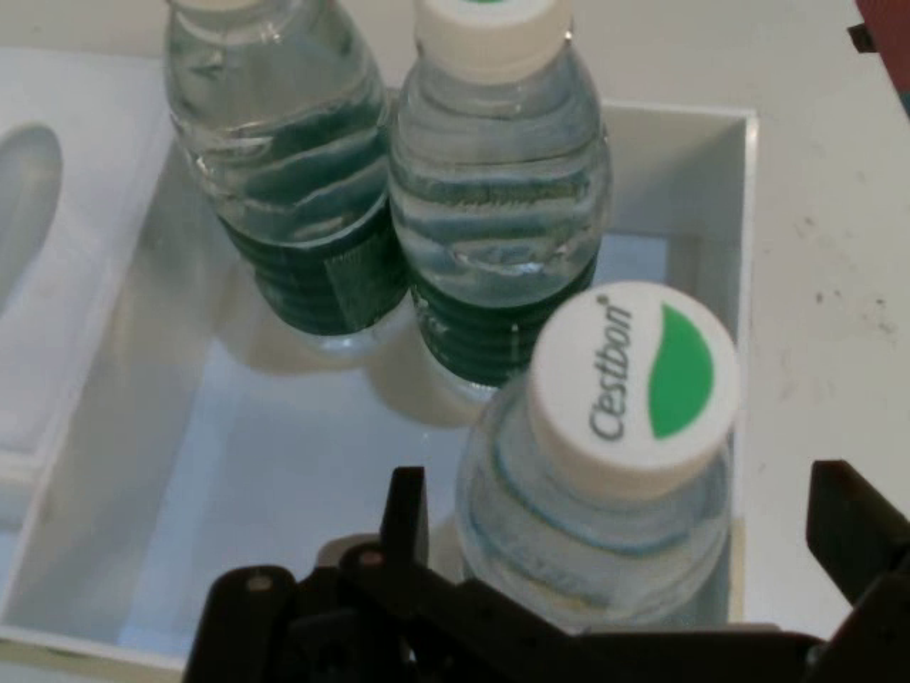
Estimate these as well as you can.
The true width of the bottle cap seen at (x=633, y=380) is 3.1 centimeters.
The range from the camera to the tray seen at (x=219, y=451) is 33.0 centimeters.
In camera coordinates, the bottle cap seen at (x=633, y=380) has a depth of 13.1 centimeters.
Going straight from the bottle cap seen at (x=633, y=380) to the tray seen at (x=219, y=451) covers 23.4 centimeters.
